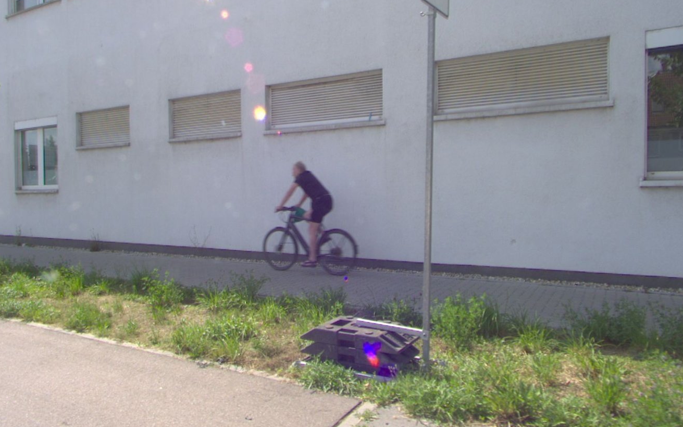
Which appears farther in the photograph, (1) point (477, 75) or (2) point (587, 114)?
(1) point (477, 75)

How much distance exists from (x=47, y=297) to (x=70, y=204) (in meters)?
6.57

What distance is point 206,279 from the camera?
7879mm

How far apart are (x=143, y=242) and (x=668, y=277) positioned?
9689mm

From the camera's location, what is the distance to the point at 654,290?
678cm

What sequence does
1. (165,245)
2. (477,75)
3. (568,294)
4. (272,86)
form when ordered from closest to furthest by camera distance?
(568,294) < (477,75) < (272,86) < (165,245)

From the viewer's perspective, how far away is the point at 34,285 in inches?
285

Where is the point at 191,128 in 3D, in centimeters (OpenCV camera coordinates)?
(-317, -173, 1060)

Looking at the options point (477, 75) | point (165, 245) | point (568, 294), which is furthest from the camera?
point (165, 245)

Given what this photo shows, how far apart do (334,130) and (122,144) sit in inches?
218

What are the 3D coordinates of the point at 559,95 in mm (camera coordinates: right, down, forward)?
(3056, -1601, 7382)

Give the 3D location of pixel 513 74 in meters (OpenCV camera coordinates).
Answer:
(2.51, -1.97, 7.65)

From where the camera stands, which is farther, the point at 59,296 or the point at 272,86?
the point at 272,86

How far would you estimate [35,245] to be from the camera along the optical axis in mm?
13090

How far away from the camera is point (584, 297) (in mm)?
6439

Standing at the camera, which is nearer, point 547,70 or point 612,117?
point 612,117

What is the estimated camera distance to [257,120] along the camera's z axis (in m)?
9.65

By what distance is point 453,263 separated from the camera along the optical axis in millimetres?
7969

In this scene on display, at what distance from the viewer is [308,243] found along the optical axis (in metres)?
8.37

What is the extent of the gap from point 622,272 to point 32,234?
1355cm

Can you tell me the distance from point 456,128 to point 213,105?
16.7 feet

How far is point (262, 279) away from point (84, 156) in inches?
278

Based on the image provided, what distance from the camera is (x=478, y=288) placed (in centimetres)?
701
